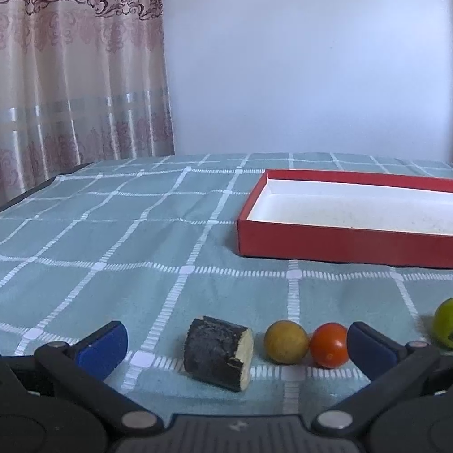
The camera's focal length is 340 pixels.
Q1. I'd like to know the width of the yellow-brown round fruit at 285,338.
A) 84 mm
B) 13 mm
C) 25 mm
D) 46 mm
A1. C)

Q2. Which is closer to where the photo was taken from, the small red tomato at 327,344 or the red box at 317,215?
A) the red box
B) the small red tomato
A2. B)

